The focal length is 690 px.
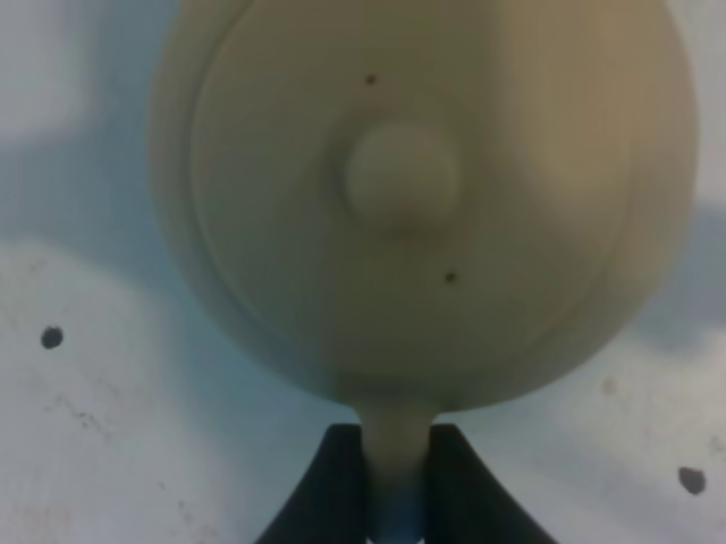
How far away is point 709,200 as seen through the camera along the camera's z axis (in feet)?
0.46

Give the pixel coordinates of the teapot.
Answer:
(421, 193)
